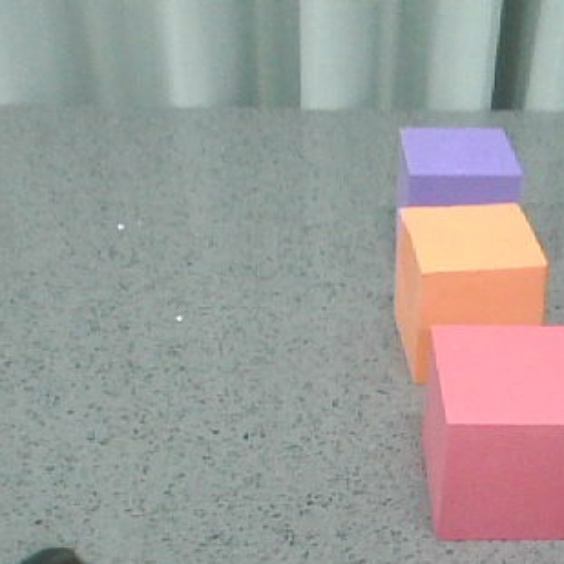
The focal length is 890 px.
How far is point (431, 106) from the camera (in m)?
0.709
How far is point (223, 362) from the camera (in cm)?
43.2
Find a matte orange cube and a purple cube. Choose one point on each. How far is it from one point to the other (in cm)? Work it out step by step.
Matte orange cube: at (470, 260), depth: about 39.7 cm
Purple cube: at (449, 165), depth: about 47.8 cm
Difference in the image plane: about 6.3 cm
Depth difference = 47.8 - 39.7 = 8.1 cm
Straight-line distance = sqrt(difference in the image plane^2 + depth difference^2) = sqrt(6.3^2 + 8.1^2) = 10.3 cm
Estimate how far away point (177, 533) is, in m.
0.345
